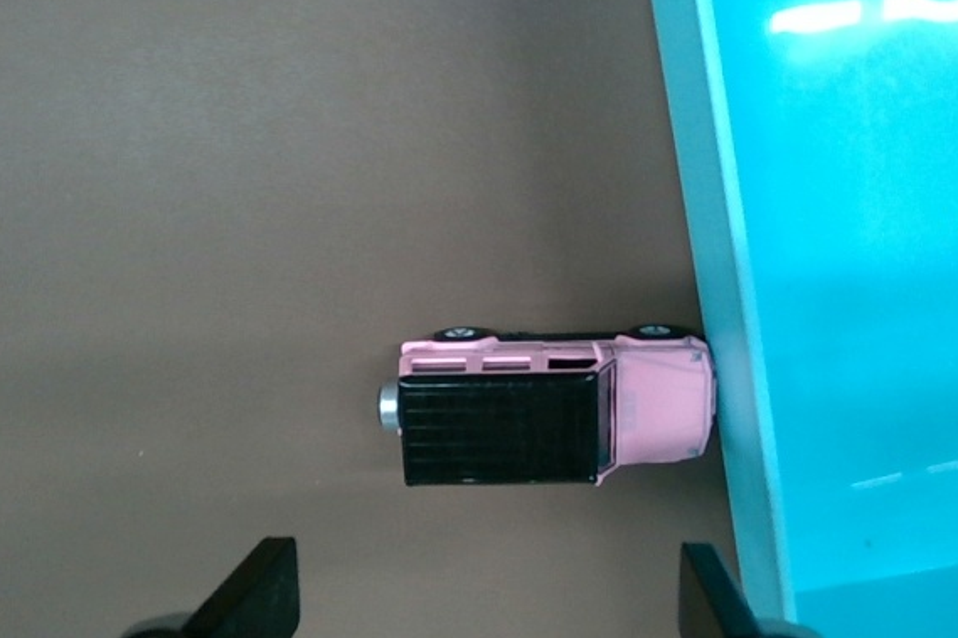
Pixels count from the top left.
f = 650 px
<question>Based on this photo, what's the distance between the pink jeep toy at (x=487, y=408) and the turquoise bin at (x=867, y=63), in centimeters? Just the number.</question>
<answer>20.0</answer>
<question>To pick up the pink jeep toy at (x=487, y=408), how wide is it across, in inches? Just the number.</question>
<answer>2.3</answer>
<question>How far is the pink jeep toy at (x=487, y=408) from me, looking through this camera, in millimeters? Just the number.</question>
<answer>234</answer>
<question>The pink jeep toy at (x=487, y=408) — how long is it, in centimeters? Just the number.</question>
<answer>12.8</answer>
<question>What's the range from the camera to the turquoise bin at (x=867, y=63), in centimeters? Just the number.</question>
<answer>25.5</answer>
